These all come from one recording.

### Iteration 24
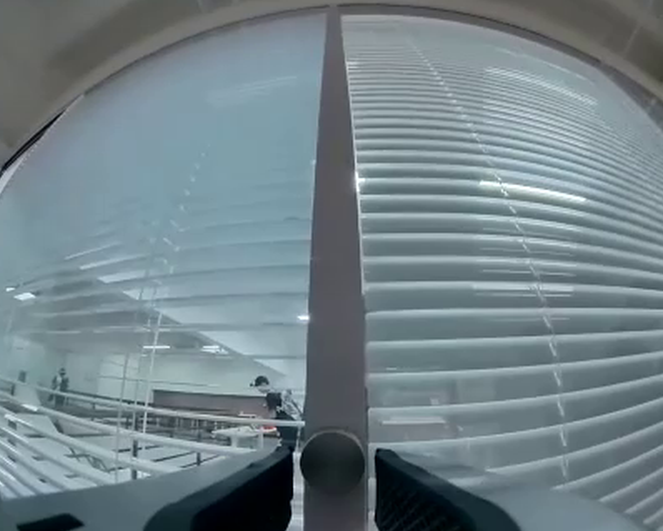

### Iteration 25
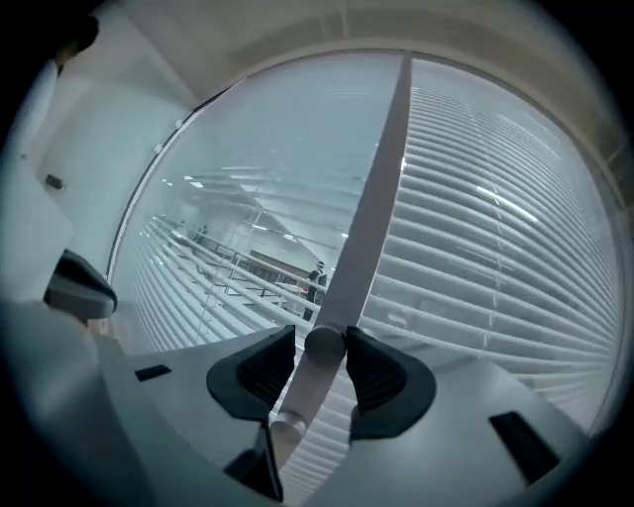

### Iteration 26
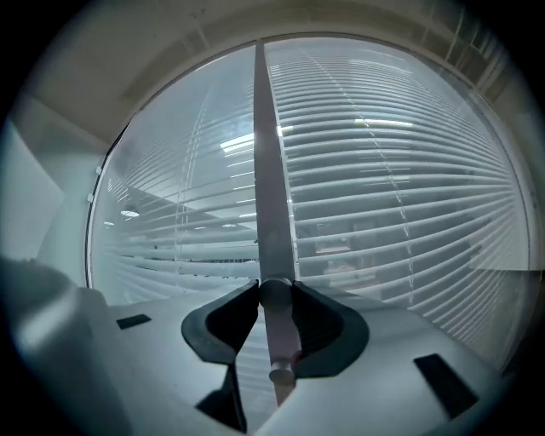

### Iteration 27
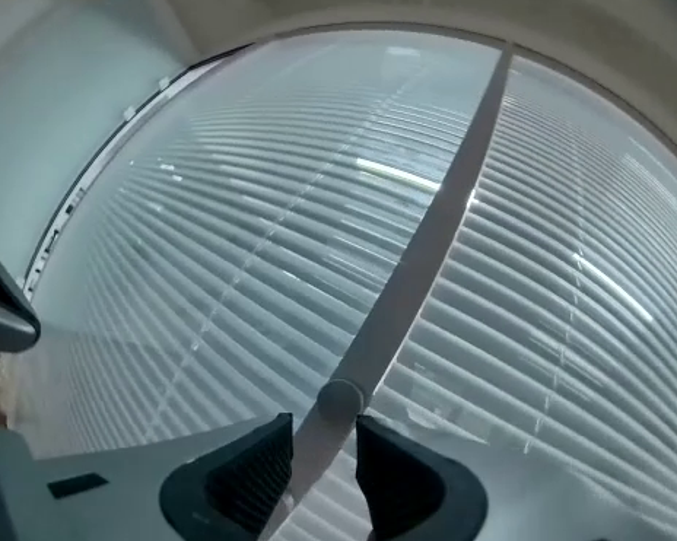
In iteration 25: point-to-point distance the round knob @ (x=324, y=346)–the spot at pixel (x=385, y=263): 0.088 m
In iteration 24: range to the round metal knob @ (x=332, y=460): 0.092 m
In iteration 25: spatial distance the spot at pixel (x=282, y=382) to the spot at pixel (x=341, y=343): 0.052 m
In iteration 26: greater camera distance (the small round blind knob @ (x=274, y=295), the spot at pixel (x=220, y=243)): The spot at pixel (x=220, y=243)
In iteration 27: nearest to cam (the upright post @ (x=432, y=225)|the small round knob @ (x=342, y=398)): The small round knob
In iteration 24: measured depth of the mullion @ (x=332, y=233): 0.171 m
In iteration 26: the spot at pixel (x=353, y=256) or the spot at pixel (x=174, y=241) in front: The spot at pixel (x=353, y=256)
